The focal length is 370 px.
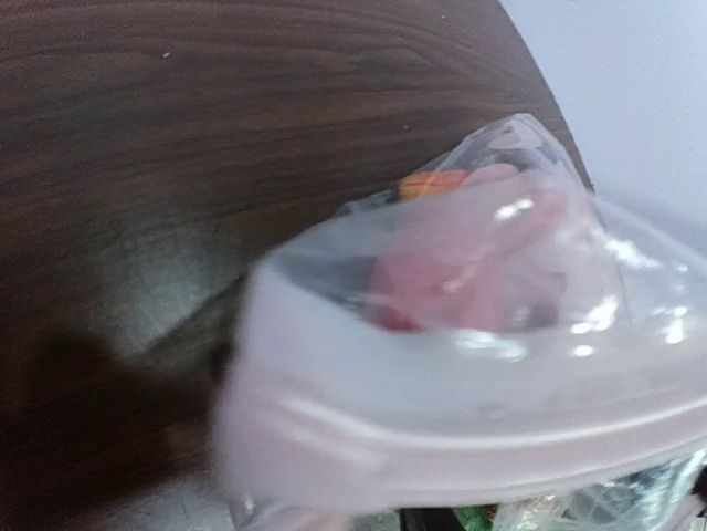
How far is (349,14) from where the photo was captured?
22.2 centimetres

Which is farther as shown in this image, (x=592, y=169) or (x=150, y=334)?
(x=592, y=169)

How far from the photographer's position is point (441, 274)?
162 millimetres

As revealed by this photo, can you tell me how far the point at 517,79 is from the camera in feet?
1.205

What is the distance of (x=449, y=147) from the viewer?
0.813 ft

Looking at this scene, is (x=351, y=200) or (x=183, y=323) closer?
(x=183, y=323)

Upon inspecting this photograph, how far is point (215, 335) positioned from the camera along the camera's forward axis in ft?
0.445

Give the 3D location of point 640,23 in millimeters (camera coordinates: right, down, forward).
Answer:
(392, -357, 339)

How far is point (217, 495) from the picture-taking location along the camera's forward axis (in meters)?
0.120

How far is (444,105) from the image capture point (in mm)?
259

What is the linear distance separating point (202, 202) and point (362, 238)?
0.241 feet

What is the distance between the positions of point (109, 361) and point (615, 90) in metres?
0.623

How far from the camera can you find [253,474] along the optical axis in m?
0.123

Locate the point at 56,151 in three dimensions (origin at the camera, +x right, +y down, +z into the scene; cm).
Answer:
(-12.2, -5.0, 10.8)

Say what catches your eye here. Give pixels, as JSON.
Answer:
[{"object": "zip-top bag", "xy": [464, 409]}]

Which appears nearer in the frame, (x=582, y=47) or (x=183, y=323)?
(x=183, y=323)

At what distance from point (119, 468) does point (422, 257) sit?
15.1 cm

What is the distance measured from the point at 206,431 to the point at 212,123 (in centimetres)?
13.2
